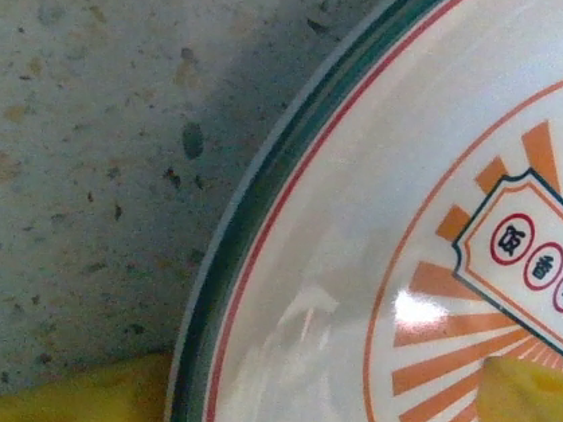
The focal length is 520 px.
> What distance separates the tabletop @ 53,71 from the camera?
7.1 centimeters.
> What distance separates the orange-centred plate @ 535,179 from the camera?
10.0 centimeters.
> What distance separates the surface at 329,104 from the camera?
7.1 centimeters.
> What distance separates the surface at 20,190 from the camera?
7.5 centimeters.
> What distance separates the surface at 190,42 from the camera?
7.5 centimeters.
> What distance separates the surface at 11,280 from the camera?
7.9 centimeters.
